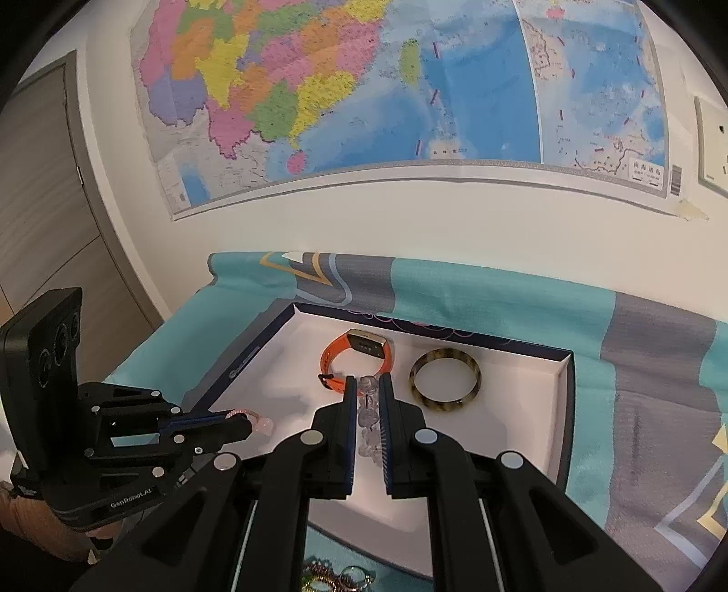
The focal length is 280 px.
Of the spot at (399, 472) and the spot at (342, 334), the shallower in depth is the spot at (399, 472).
The spot at (396, 366) is at a depth of 250mm.
Looking at the spot at (430, 383) and the spot at (153, 323), the one further back is the spot at (153, 323).
The range from the camera to the spot at (518, 138) is 176mm.
From the look of it, the spot at (562, 369) is 190mm from the camera.
Straight-line distance, the spot at (399, 472) to the spot at (518, 138): 254mm.
Taking depth into account, the spot at (342, 334) and the spot at (562, 369) are 208mm apart.
